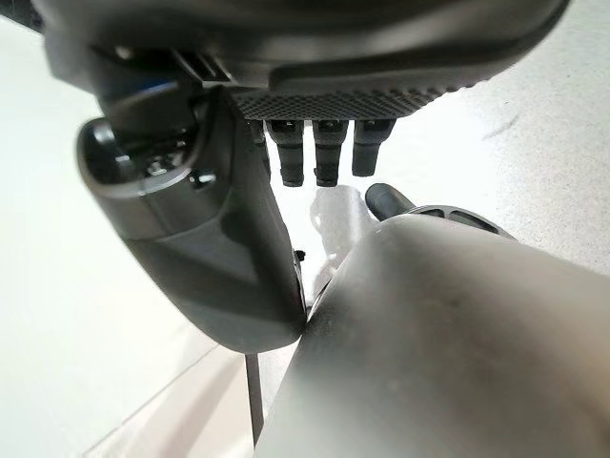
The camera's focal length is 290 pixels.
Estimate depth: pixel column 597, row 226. 55.5 centimeters
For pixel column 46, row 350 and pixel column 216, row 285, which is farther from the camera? pixel column 46, row 350
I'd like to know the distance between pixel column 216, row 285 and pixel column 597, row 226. 76.9 centimeters
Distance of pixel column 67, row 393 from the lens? 26.6 centimeters
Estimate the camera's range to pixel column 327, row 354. 6.8 centimeters
